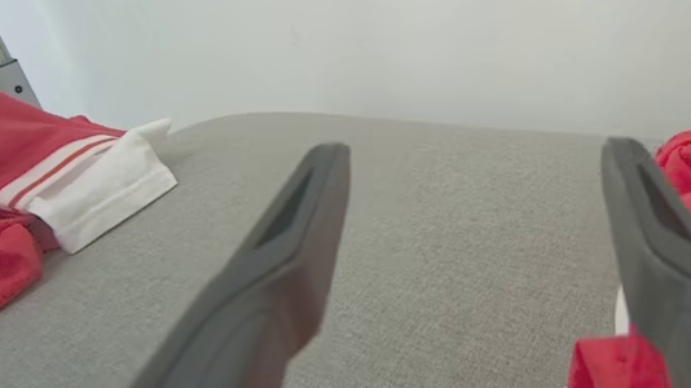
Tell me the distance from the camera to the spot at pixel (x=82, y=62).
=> 45.2 inches.
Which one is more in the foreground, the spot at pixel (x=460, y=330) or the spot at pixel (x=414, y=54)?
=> The spot at pixel (x=460, y=330).
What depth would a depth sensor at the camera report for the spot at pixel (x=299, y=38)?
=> 30.1 inches.
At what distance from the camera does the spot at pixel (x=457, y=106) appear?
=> 25.7 inches.
